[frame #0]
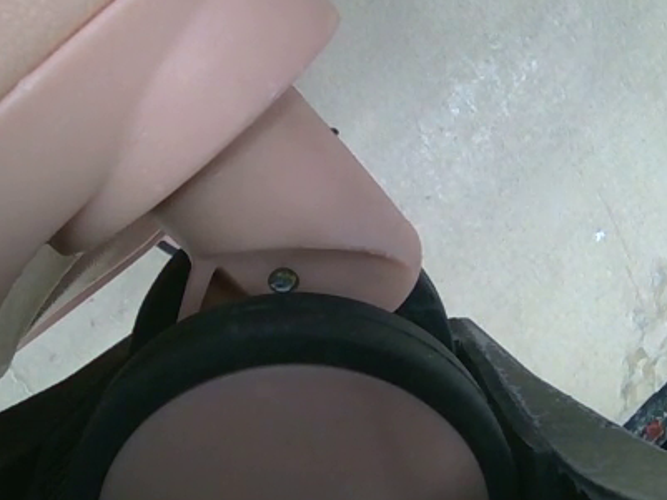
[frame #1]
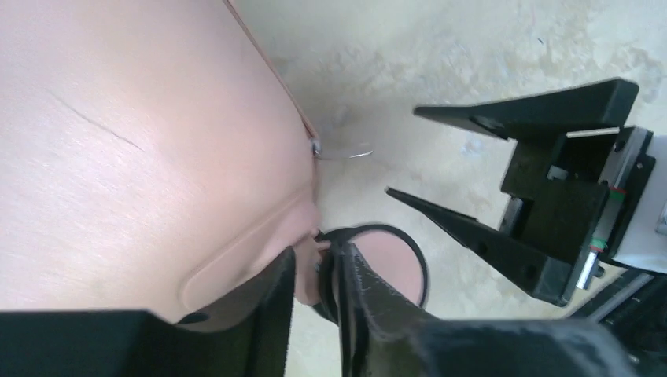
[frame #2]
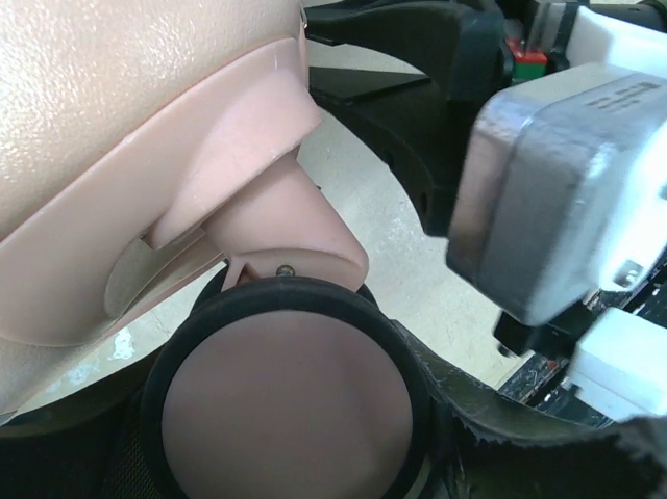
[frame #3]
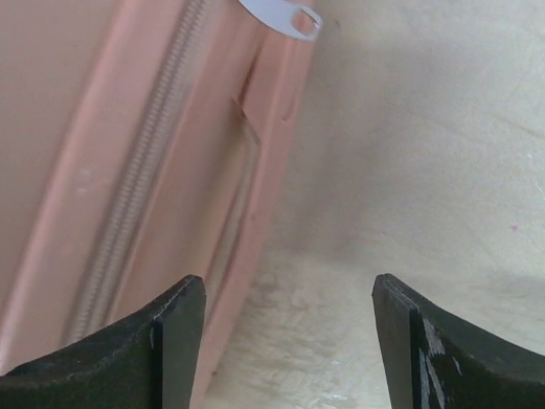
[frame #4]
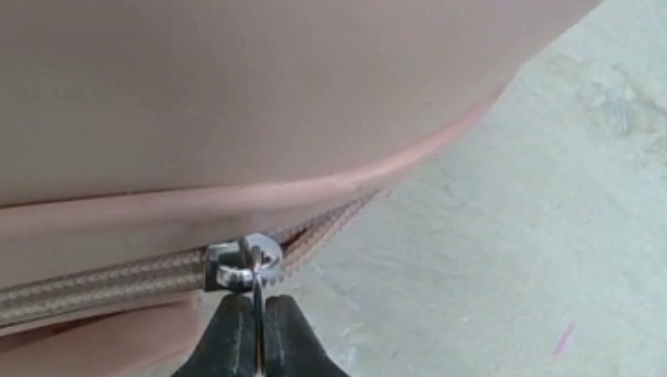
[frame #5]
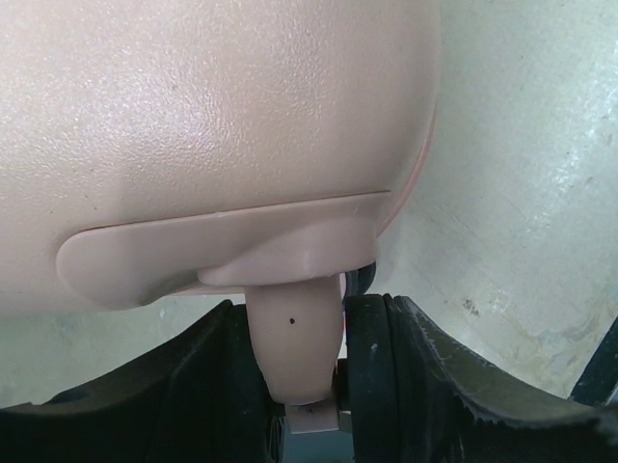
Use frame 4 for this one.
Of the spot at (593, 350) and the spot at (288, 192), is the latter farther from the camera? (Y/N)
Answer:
N
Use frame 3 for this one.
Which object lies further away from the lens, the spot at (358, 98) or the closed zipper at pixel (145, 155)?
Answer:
The spot at (358, 98)
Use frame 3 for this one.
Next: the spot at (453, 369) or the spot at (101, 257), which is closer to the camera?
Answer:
The spot at (453, 369)
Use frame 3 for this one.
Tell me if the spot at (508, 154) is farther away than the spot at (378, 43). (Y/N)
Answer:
N
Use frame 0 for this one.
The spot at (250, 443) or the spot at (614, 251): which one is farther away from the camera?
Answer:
The spot at (614, 251)
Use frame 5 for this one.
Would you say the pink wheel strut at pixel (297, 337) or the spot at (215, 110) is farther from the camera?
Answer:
The pink wheel strut at pixel (297, 337)
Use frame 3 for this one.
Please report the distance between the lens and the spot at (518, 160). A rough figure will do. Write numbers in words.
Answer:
Eight inches
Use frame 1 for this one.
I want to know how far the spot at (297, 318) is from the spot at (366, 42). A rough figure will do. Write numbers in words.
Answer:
Twelve inches
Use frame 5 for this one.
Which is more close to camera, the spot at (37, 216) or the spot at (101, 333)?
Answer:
The spot at (37, 216)
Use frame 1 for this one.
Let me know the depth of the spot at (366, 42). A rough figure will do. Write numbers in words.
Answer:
Fourteen inches
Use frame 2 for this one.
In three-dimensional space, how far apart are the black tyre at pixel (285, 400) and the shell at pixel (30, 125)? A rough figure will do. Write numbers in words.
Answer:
Three inches
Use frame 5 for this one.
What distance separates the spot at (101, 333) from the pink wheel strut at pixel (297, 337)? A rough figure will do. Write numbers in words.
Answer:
Eleven inches
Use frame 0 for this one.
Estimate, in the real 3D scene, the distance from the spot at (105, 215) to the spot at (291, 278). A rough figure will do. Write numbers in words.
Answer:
One inch
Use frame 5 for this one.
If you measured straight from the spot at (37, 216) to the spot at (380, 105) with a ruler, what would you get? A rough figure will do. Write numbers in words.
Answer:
Three inches
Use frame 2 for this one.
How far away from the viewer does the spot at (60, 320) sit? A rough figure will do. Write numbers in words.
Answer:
Four inches
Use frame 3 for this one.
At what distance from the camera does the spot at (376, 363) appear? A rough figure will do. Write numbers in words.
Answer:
Nine inches
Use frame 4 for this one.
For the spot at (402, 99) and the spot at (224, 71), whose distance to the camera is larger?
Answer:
The spot at (402, 99)
